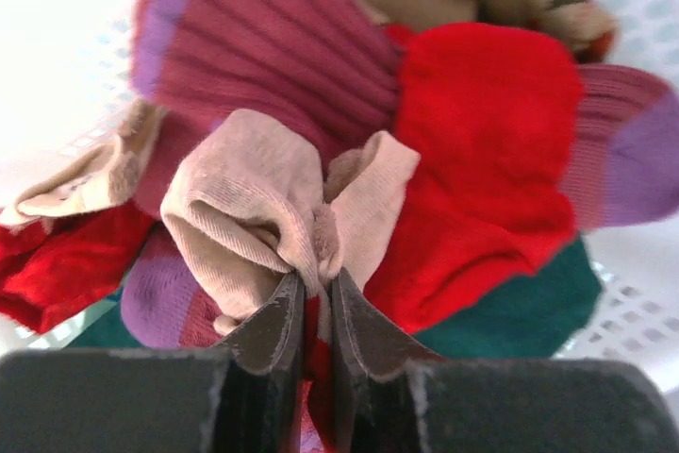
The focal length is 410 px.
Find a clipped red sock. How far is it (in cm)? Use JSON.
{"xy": [490, 84], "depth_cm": 16.0}
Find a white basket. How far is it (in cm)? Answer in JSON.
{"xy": [21, 89], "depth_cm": 17.4}
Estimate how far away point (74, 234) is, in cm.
18.4
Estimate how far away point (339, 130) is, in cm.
16.2
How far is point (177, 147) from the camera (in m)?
0.171
